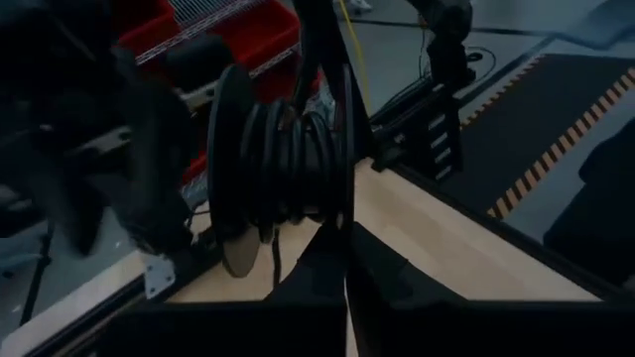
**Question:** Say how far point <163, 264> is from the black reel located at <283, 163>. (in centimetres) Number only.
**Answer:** 54.7

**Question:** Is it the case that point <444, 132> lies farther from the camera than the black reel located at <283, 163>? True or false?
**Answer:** true

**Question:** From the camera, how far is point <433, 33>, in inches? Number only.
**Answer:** 22.9

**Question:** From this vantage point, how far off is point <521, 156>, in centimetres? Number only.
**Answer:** 142.3

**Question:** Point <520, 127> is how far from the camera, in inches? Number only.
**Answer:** 61.1

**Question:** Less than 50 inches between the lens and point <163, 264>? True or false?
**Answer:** true

